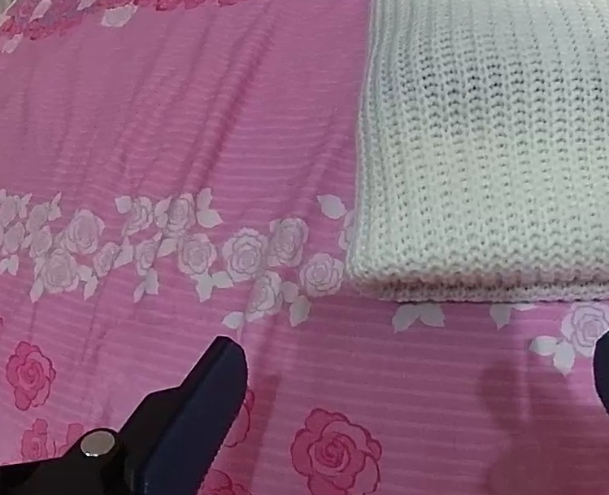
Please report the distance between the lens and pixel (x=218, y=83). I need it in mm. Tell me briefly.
Approximately 295 millimetres.

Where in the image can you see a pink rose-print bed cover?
(x=158, y=124)

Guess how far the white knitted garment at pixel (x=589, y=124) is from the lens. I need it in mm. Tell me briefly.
That's 157 millimetres.

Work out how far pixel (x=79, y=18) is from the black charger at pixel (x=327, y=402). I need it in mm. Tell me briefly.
I don't see any black charger in this image.

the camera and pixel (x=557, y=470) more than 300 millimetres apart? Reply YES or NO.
NO

